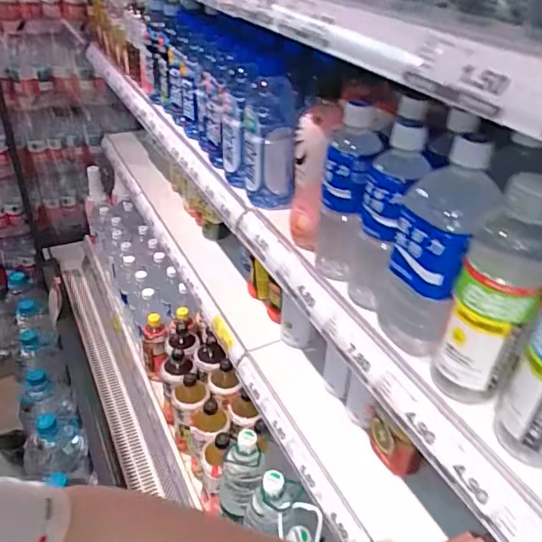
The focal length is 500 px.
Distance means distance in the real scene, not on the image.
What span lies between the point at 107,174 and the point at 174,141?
32.13 inches

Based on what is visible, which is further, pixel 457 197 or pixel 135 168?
pixel 135 168

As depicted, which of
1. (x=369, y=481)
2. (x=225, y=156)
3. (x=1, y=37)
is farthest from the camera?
(x=1, y=37)

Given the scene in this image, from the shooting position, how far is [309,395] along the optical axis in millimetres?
955

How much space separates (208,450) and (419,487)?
431 millimetres

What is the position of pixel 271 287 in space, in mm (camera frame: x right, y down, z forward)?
(2, 31, 930)

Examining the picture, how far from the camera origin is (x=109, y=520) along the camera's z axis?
1.048 ft

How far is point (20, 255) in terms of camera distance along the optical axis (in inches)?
71.79

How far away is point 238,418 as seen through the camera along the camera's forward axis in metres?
1.048

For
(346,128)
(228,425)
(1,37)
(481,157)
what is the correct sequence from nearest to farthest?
(481,157) < (346,128) < (228,425) < (1,37)

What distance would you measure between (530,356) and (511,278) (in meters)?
0.061

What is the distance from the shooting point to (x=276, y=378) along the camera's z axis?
0.964 metres

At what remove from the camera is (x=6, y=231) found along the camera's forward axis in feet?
5.781

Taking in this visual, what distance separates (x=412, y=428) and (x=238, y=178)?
47.7 cm

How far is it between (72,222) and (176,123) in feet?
3.325

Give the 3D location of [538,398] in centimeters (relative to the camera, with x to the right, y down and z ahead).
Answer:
(20.1, 9.5, 37.3)

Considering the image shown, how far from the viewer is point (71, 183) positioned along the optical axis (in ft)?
5.842

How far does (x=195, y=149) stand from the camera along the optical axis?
92.1 centimetres

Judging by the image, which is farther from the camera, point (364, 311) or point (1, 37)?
point (1, 37)

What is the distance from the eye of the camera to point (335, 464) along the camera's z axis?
37.14 inches

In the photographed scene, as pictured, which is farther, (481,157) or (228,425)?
(228,425)

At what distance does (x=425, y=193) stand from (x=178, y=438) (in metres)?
0.930

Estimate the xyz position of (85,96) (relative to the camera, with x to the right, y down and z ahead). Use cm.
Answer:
(-62.2, -58.5, 167.0)
